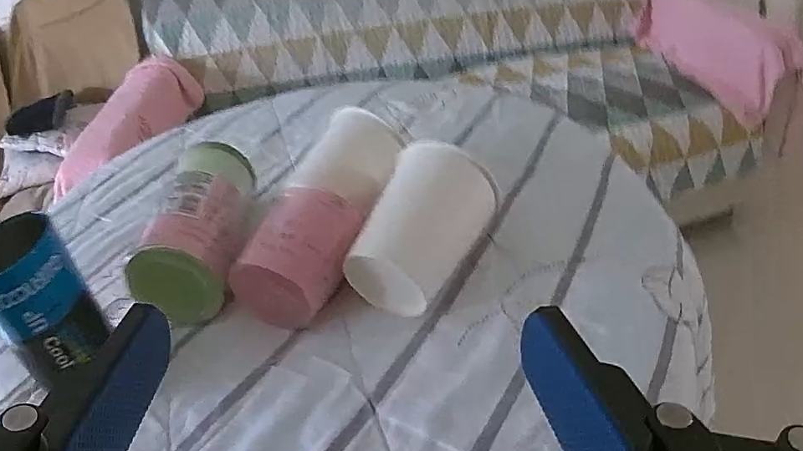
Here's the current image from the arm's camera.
Do you know how wide the white paper cup @ (437,205) is (millimeters)?
Answer: about 58 millimeters
Estimate how far from the lens the green-lidded pink-labelled can is. Answer in millimeters.
Answer: about 289 millimeters
The white paper cup @ (437,205), length end to end (millimeters)?
Answer: about 102 millimeters
